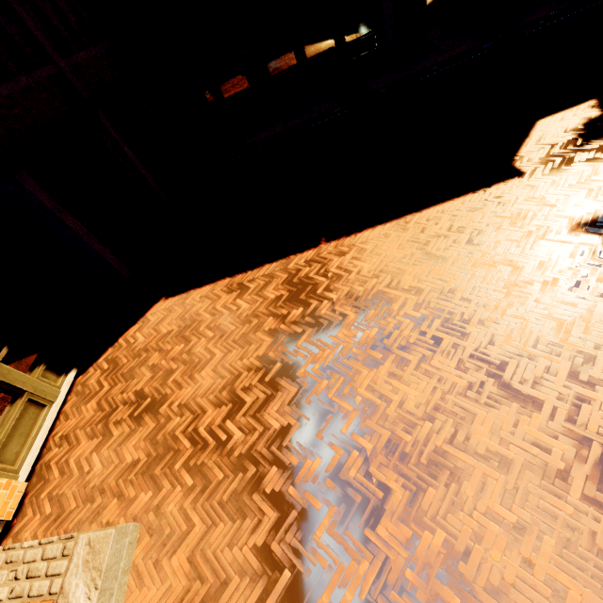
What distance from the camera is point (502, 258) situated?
4633 millimetres

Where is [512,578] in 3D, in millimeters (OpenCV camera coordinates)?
(1810, 2377, 2592)

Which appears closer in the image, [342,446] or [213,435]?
[342,446]

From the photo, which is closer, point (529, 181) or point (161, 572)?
point (161, 572)

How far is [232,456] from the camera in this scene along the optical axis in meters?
4.14

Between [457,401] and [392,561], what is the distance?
5.83ft

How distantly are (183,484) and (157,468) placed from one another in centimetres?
57

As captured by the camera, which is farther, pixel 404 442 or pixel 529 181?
pixel 529 181

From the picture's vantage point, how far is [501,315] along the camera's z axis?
4078 millimetres

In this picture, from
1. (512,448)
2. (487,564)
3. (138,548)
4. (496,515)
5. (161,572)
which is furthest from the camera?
(138,548)

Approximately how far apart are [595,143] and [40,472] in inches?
448

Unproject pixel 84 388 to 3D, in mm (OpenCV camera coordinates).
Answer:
(-4401, 1766, 6109)

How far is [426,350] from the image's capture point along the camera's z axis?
412cm

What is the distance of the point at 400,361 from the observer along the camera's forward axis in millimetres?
4160

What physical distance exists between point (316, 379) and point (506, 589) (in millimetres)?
2745

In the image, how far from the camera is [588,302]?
149 inches

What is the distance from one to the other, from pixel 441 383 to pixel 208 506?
3330 mm

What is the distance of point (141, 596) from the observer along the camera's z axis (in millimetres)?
3457

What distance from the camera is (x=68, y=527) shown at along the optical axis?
4320 millimetres

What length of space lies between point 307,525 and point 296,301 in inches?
132

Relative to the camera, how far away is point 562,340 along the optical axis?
11.9 ft

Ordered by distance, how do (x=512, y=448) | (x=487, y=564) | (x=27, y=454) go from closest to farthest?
(x=487, y=564)
(x=512, y=448)
(x=27, y=454)

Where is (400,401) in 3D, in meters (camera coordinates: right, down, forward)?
(1.26, 1.27, 3.82)
